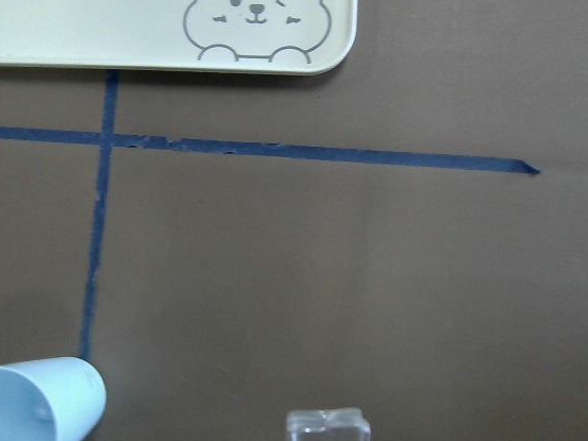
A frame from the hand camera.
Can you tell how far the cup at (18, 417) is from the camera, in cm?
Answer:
34.5cm.
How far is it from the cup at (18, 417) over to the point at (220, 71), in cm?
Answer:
29.0cm.
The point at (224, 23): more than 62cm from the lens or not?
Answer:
No.
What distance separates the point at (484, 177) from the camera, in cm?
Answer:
35.5cm.
